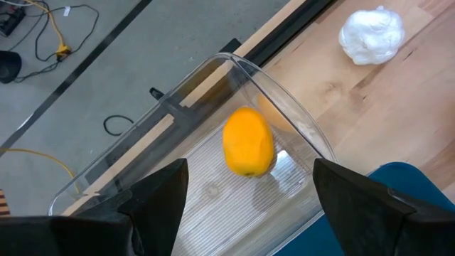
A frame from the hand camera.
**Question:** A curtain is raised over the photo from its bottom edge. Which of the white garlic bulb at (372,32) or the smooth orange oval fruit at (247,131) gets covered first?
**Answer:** The smooth orange oval fruit

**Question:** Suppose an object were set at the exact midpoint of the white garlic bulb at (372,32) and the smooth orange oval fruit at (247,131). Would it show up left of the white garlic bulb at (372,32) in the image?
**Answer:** Yes

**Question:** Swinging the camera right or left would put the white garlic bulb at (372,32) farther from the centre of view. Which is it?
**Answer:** Left

